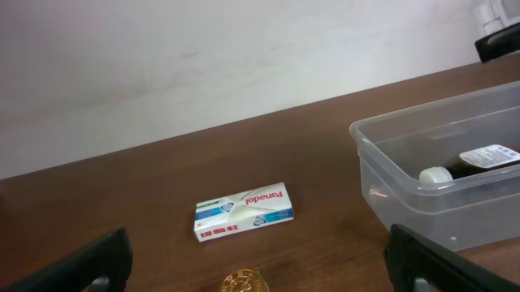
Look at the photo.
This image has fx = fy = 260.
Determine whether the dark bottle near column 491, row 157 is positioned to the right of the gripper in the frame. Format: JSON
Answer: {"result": true}
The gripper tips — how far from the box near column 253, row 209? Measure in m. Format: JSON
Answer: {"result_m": 0.235}
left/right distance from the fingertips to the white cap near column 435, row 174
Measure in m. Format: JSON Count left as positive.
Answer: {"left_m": -0.191}
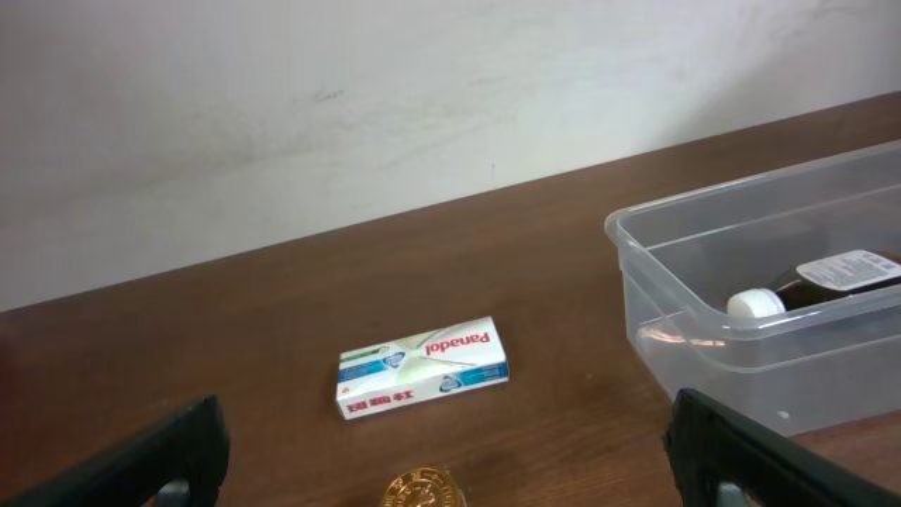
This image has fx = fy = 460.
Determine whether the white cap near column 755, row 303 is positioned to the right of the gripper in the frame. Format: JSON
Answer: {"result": true}
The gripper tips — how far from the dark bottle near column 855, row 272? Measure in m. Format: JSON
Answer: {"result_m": 0.340}
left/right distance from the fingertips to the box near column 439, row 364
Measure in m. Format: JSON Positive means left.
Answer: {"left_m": 0.009}
